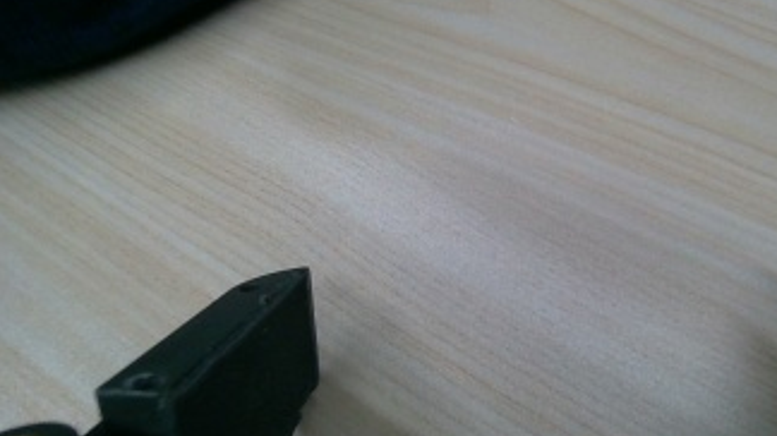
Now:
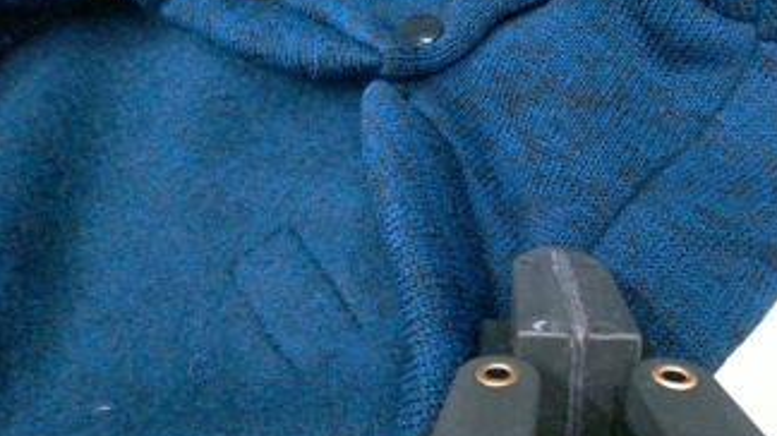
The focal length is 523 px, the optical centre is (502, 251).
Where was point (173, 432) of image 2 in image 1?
out of view
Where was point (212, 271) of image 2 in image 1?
out of view
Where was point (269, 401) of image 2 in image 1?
out of view
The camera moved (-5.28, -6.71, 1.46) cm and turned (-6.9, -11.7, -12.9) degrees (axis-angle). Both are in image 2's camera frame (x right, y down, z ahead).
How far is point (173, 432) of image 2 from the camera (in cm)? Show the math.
Same point in image 1: out of view, so can't triangulate
Estimated depth: about 11.4 cm
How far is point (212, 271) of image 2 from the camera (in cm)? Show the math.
Same point in image 1: out of view, so can't triangulate
Estimated depth: about 12.0 cm
